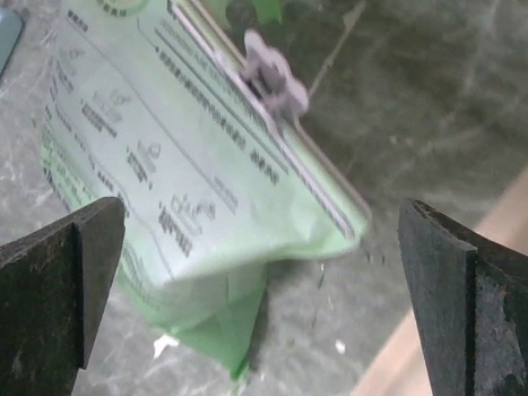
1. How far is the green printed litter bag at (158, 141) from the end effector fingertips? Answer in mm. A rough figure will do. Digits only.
142
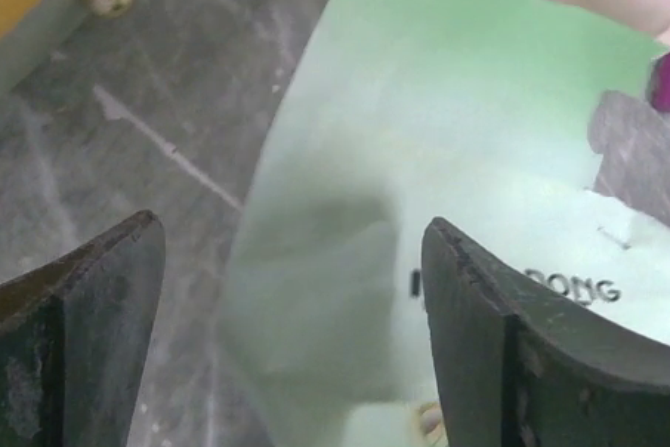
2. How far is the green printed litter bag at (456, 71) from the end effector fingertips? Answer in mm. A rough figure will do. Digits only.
63
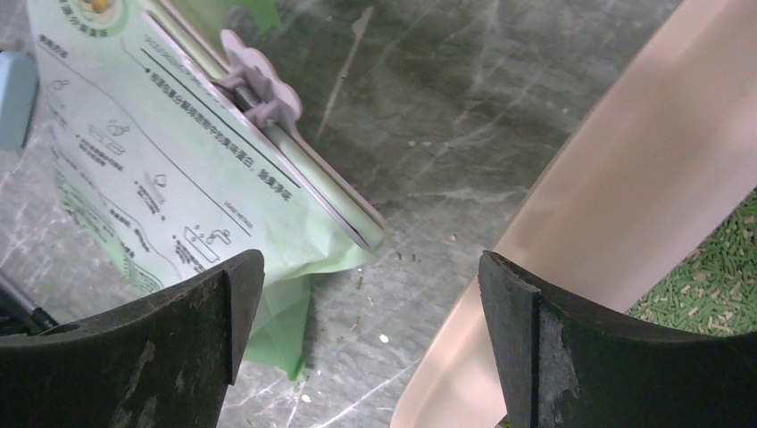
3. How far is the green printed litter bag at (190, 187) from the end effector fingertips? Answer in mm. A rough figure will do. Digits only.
110
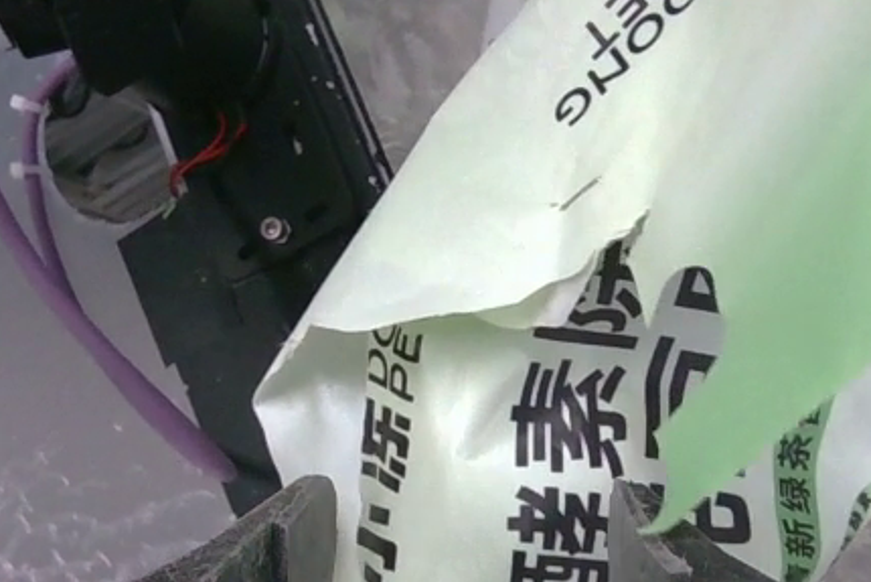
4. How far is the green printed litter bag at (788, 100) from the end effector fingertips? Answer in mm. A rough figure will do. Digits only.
79
